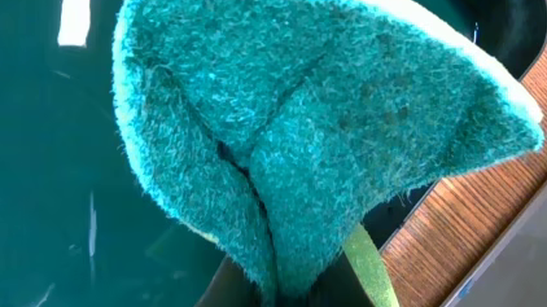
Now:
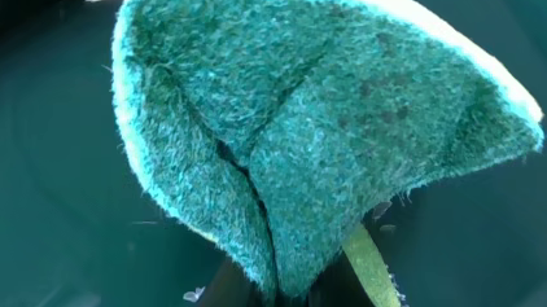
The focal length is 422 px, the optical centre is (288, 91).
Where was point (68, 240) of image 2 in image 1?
out of view
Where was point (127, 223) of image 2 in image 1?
[40, 86]
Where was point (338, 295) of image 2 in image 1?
on the gripper
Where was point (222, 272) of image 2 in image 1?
on the gripper
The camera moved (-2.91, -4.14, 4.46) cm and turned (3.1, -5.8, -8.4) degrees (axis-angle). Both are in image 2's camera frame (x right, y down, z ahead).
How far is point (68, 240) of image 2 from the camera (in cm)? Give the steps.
Same point in image 1: out of view, so can't triangulate
Depth ≈ 11.2 cm
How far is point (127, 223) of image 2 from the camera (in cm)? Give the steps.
Same point in image 1: (40, 86)
Lens distortion: small
Corrected for the turn = (40, 86) rotated by (-3.1, 5.8, 8.4) degrees = (96, 77)
Shift in y = 77 - 223 = -146 px
Pixels from centre = 77 - 91 = -14 px
Depth = (focal length · move down - pixels from centre · move ahead) / shift = (422 · (-4.14) - (-14) · 4.46) / (-146) = (-1747.08 - (-62.44)) / (-146) = -1684.64 / (-146) = 11.5 cm
